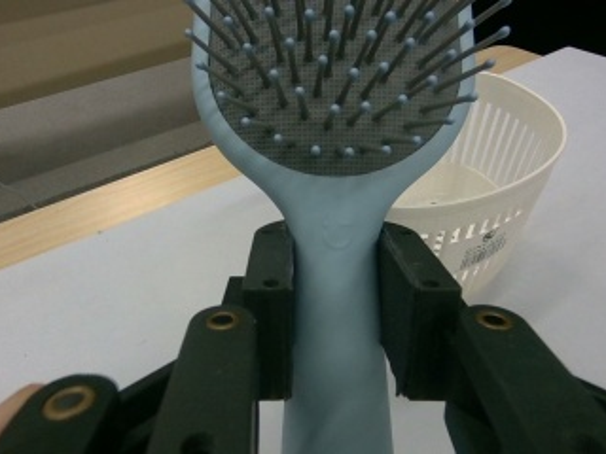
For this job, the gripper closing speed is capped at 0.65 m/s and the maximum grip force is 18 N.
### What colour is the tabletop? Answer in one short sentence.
The tabletop is white.

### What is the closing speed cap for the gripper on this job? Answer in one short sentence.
The gripper closing speed is capped at 0.65 m/s.

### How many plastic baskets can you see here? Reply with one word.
One

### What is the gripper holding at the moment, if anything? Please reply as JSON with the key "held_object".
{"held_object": "hairbrush"}

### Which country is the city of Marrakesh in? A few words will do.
It's in Morocco

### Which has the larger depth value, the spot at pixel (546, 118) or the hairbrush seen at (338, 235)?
I think the spot at pixel (546, 118).

